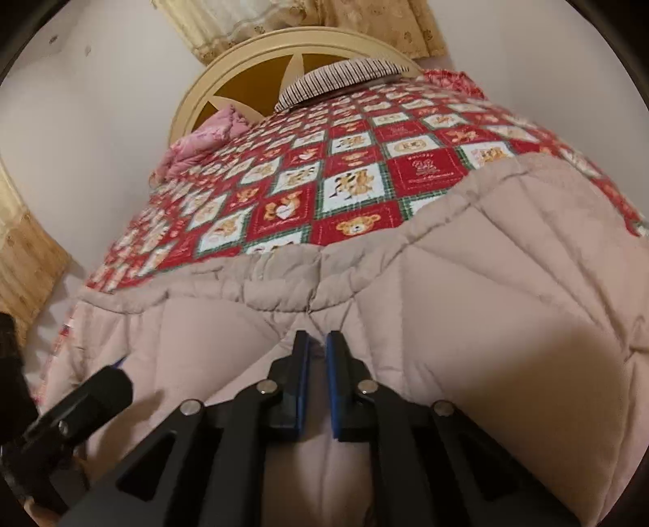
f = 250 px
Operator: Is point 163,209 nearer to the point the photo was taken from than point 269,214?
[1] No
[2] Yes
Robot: 1
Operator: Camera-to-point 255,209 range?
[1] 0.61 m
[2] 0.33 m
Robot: 2
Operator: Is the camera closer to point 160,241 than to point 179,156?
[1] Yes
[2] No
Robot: 1
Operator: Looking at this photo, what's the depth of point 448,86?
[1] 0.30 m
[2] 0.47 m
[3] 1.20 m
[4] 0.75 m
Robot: 4
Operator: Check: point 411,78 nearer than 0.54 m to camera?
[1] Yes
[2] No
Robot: 2
